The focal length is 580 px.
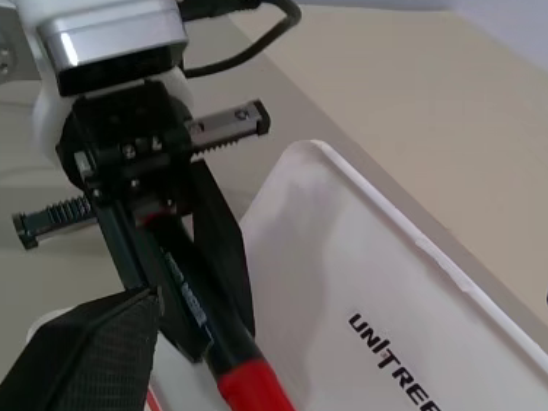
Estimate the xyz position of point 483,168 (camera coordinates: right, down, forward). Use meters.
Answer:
(0.172, -0.031, 0.465)

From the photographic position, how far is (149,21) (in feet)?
0.595

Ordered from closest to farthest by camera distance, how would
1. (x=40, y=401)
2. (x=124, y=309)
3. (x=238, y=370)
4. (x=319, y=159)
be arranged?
(x=40, y=401)
(x=124, y=309)
(x=238, y=370)
(x=319, y=159)

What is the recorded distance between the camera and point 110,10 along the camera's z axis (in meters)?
0.178

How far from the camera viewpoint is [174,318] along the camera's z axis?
0.186 m

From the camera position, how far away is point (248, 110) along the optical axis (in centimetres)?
22.5

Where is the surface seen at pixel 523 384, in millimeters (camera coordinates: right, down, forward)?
(78, 55, 169)

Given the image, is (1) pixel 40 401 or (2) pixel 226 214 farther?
(2) pixel 226 214

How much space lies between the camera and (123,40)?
179mm

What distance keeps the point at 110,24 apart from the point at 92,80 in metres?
0.021

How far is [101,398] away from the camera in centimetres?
7.4

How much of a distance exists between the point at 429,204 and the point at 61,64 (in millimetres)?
291

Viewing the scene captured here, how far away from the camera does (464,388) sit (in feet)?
0.596

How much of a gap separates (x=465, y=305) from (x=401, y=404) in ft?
0.145

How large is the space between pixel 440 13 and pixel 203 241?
0.710 metres

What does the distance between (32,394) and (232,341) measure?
0.371 ft

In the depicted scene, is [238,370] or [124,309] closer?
[124,309]

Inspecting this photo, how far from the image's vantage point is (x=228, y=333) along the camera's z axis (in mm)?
176

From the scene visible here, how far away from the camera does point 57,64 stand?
17.7 centimetres

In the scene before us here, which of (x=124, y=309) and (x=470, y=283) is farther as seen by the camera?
(x=470, y=283)

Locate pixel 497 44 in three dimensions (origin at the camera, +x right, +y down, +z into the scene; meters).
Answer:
(0.293, -0.211, 0.749)

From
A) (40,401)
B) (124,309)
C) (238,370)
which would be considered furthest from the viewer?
(238,370)
